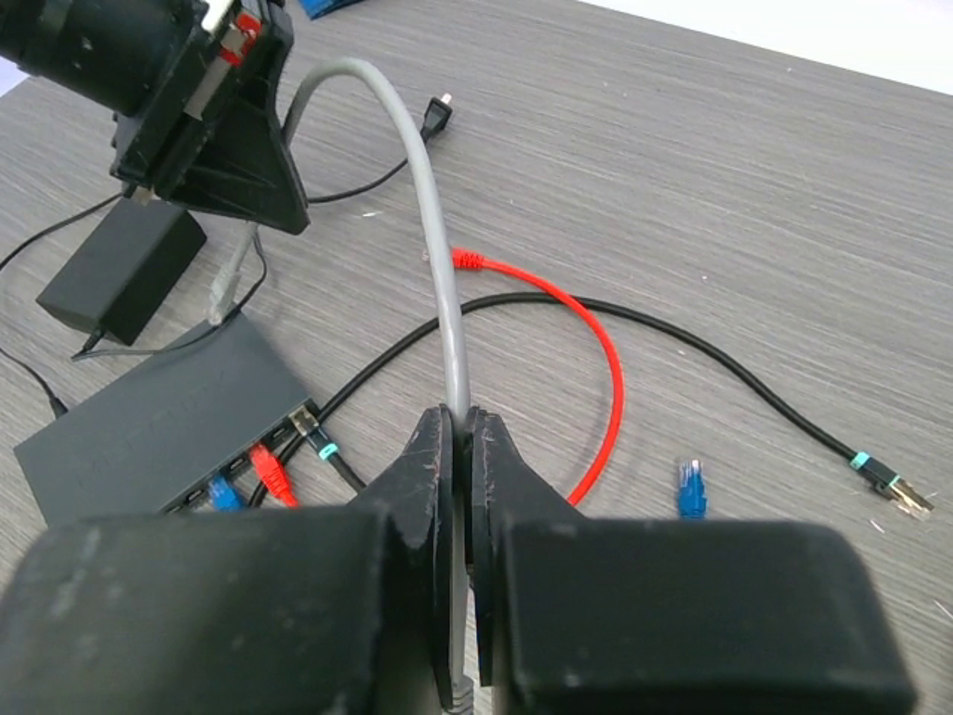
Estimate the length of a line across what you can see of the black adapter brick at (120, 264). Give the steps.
Physical size ~ 6.6 cm
Edges: (87, 240), (164, 296)
Apparent size = sqrt((164 - 87)**2 + (296 - 240)**2) = 95 px
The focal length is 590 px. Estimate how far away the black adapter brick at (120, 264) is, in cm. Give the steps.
Distance from the camera = focal length * physical size / apparent size = 590 * 6.6 / 95 = 41.0 cm
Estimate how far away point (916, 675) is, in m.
0.281
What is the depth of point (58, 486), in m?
0.337
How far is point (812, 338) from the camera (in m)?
0.373
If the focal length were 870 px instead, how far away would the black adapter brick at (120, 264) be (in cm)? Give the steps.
Distance from the camera = focal length * physical size / apparent size = 870 * 6.6 / 95 = 60.4 cm
